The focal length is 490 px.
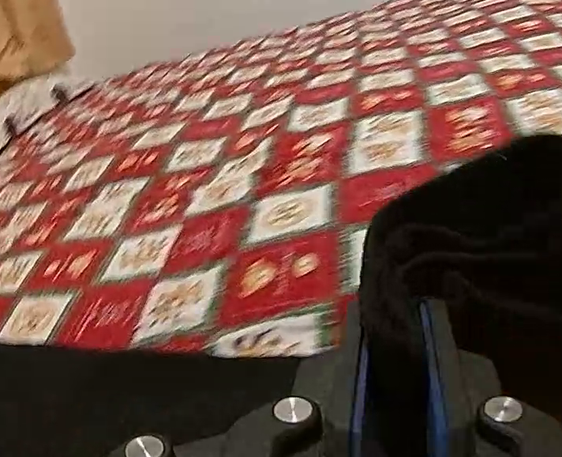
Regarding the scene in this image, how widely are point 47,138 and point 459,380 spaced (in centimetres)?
121.0

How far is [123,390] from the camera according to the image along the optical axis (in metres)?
0.301

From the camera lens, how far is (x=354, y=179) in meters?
0.475

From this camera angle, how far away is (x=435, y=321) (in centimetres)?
10.3

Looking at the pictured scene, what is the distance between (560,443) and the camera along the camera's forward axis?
61 millimetres

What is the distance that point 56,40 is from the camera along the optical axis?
1.833m

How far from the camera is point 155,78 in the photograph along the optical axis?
1348 millimetres

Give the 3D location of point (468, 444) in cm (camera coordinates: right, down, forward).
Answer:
(2.8, 3.5, 6.8)

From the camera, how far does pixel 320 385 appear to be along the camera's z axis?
94 mm

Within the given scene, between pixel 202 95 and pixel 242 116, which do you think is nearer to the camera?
pixel 242 116

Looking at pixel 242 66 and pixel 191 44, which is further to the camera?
pixel 191 44

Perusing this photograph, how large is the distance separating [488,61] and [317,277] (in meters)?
0.534

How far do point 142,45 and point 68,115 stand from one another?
1295mm

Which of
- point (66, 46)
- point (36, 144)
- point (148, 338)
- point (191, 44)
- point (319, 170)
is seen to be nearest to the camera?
point (148, 338)

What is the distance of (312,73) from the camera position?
2.929 feet

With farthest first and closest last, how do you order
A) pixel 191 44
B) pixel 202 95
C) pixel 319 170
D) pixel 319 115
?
pixel 191 44, pixel 202 95, pixel 319 115, pixel 319 170

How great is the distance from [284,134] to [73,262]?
0.317 m

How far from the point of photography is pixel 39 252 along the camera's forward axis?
557 millimetres

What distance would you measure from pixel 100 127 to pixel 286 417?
1.039m

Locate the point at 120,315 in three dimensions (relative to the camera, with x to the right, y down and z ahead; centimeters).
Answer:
(-14.5, 7.7, 41.3)

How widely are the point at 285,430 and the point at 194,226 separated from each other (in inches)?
17.68

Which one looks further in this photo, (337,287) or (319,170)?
(319,170)

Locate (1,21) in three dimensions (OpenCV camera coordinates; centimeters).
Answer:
(-110.9, -72.5, 150.5)
